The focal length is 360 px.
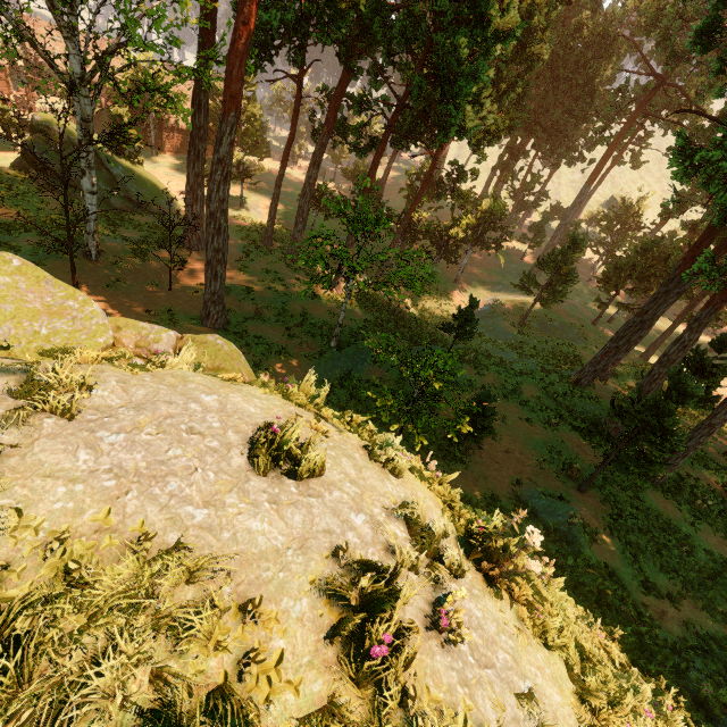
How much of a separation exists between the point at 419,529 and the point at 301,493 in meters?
1.30

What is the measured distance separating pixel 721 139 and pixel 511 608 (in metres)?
17.2

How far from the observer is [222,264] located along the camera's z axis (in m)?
16.6

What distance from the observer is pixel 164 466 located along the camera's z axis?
8.89ft

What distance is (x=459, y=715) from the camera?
90.3 inches

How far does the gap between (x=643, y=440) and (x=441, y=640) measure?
559 inches

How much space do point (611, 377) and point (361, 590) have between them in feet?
92.5

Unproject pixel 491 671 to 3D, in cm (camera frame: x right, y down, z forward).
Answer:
(98, 236, 279)

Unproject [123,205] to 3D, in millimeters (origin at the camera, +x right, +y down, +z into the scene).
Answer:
(-17732, -11695, 26828)

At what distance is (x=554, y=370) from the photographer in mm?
23500

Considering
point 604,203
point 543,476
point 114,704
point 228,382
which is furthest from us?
point 604,203

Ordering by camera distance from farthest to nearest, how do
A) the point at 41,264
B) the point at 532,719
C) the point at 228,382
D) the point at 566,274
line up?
the point at 566,274, the point at 41,264, the point at 228,382, the point at 532,719

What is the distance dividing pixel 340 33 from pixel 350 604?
20.6 meters

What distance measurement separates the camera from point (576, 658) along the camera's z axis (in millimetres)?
3801

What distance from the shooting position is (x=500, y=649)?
3.04 m

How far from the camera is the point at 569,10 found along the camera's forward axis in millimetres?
45188

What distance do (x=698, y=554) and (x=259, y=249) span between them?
2953 cm

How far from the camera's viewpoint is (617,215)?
48469 millimetres

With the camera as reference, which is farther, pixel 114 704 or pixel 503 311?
pixel 503 311

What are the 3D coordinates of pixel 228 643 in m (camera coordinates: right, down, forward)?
(-0.75, 1.55, 2.02)

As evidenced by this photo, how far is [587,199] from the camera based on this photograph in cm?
5888

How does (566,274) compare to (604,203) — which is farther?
(604,203)

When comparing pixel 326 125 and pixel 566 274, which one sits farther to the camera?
pixel 566 274
